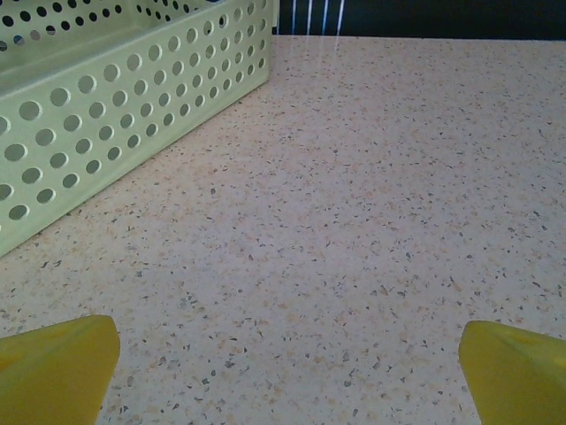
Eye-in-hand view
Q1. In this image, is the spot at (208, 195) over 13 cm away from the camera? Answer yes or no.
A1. Yes.

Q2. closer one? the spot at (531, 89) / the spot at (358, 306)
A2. spot at (358, 306)

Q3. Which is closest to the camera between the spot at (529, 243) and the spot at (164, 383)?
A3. spot at (164, 383)

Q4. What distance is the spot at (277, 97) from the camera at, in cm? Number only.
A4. 30

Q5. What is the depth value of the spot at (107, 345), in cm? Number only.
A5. 9

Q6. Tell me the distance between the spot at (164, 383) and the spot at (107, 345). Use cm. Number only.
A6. 7

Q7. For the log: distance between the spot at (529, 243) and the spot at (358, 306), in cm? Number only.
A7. 12

